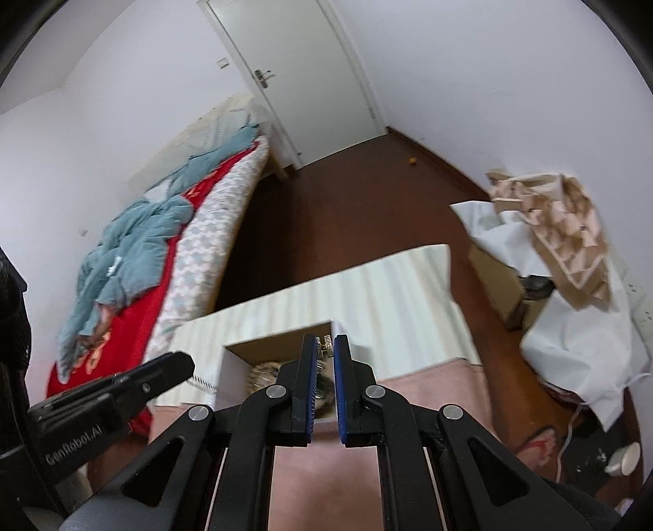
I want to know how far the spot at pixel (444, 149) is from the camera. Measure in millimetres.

1112 mm.

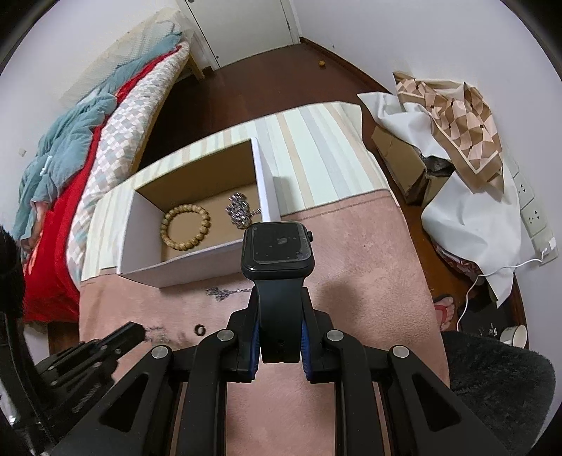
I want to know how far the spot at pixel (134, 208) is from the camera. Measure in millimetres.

221 mm.

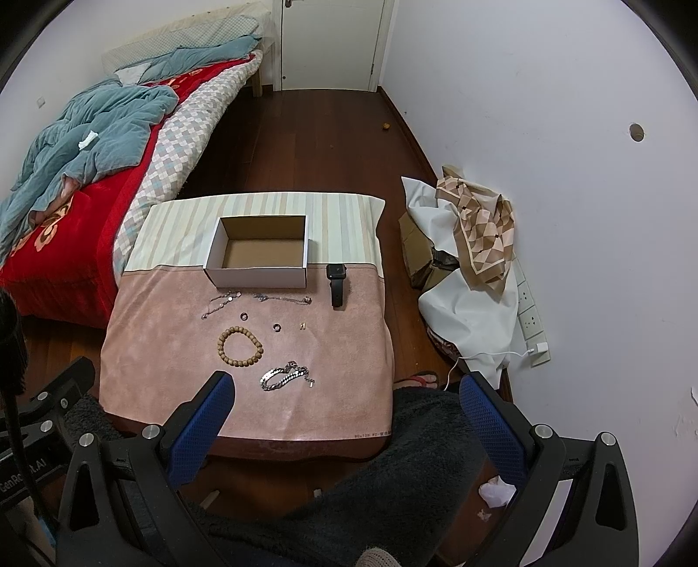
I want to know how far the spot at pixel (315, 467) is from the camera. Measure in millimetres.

682 mm.

